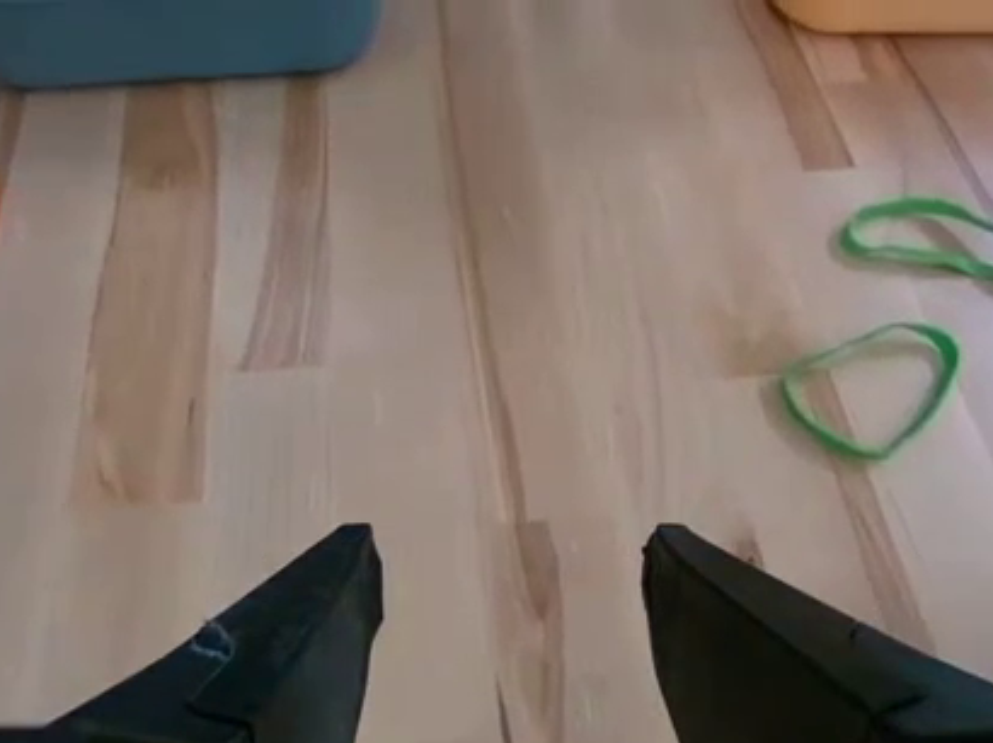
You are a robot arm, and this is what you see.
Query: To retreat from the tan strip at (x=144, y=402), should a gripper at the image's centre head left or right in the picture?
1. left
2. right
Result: 2.
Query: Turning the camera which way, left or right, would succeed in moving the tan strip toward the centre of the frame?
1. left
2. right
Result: 1.
